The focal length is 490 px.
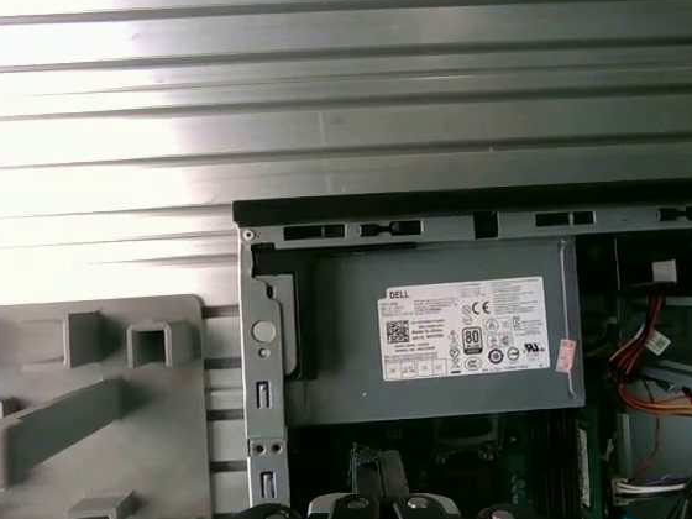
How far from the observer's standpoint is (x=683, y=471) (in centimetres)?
34.7

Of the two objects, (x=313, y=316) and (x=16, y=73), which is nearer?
(x=313, y=316)

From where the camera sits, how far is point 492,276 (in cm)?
22.5

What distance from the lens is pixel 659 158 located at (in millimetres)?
389

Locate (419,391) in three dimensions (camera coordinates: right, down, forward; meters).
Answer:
(0.034, 0.060, 0.221)

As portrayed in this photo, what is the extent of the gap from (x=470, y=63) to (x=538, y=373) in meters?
0.270

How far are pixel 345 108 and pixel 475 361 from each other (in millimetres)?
244

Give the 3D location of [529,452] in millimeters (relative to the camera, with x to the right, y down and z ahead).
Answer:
(137, 144, 357)

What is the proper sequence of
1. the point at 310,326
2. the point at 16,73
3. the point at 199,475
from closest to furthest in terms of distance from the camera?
the point at 310,326, the point at 199,475, the point at 16,73

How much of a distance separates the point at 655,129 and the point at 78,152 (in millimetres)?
460

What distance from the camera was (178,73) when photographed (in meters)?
0.390

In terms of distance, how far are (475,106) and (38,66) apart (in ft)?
1.139

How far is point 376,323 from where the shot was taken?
222 mm

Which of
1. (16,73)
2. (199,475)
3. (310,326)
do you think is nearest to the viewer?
(310,326)

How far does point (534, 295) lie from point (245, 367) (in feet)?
0.441

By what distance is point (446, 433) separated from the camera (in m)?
0.349

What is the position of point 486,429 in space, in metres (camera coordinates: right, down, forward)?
(0.101, 0.123, 0.346)

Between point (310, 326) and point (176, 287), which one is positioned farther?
point (176, 287)

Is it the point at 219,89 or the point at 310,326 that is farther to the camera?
the point at 219,89

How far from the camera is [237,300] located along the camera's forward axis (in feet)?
1.246

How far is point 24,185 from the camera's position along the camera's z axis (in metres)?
0.384

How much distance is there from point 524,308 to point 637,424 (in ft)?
0.715

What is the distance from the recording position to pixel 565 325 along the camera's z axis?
8.82 inches
